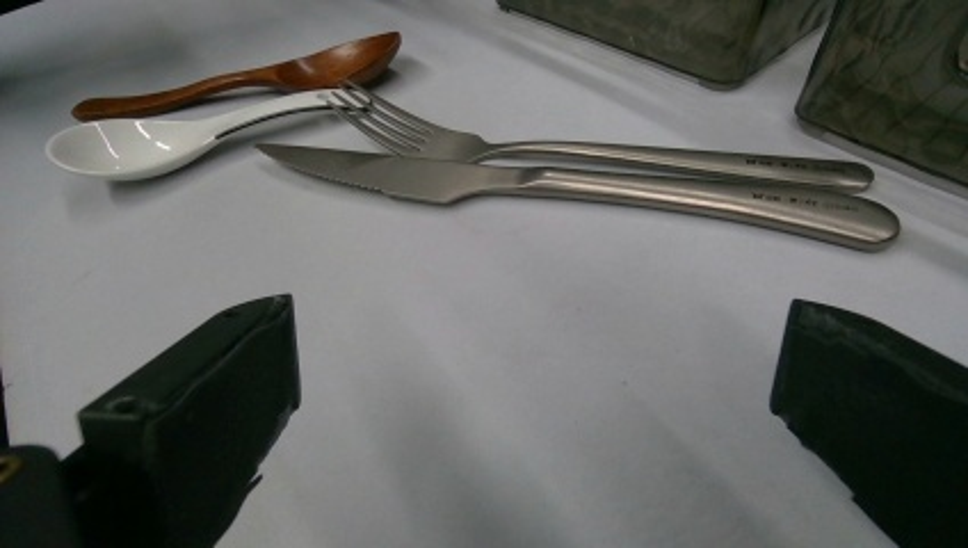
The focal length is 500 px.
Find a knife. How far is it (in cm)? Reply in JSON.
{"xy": [841, 220], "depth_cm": 14.3}
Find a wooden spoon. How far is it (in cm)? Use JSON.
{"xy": [355, 62], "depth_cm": 23.0}
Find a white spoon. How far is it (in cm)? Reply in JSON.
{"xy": [126, 149], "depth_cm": 21.7}
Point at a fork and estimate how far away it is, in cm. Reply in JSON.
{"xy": [407, 135], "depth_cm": 20.6}
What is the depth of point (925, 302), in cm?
12.8
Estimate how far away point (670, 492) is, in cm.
11.0
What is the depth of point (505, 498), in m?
0.115
